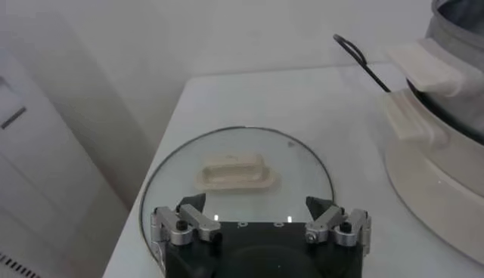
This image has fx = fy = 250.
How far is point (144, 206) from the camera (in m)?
0.355
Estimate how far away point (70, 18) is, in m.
0.541
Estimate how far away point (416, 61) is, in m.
0.219
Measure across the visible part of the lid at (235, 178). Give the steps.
Real size ≈ 27.2 cm
Endpoints: (145, 190), (323, 167)
Size in pixels = √((323 − 145)² + (190 − 167)²) = 179 px
